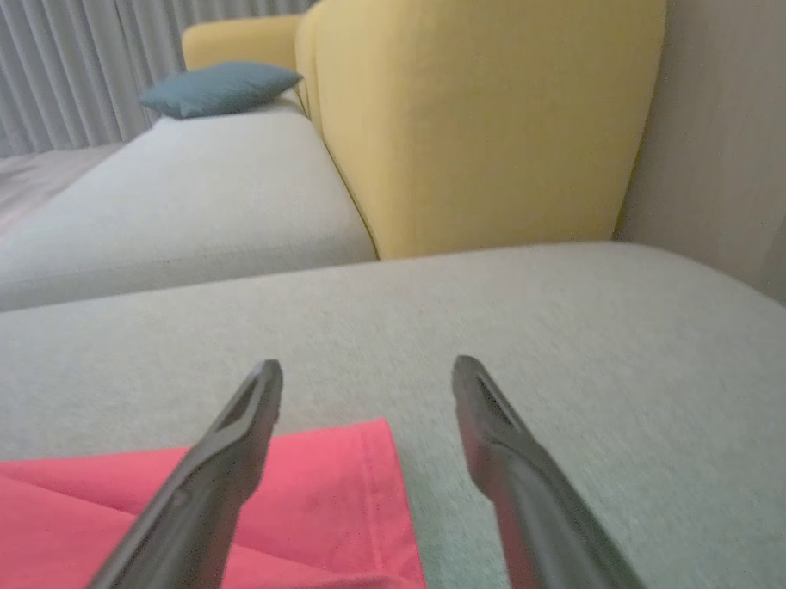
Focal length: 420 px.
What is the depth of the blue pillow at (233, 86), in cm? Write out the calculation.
Real span ≈ 60.7 cm
Endpoints: (141, 98), (300, 78)
Span in the image = √((300 - 141)² + (98 - 78)²) = 160 px
Distance from the camera = focal length × real span / span in the image = 420 × 60.7 / 160 = 159.3 cm
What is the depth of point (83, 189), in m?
0.74
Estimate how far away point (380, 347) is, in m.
0.28
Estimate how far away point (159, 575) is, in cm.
6.1
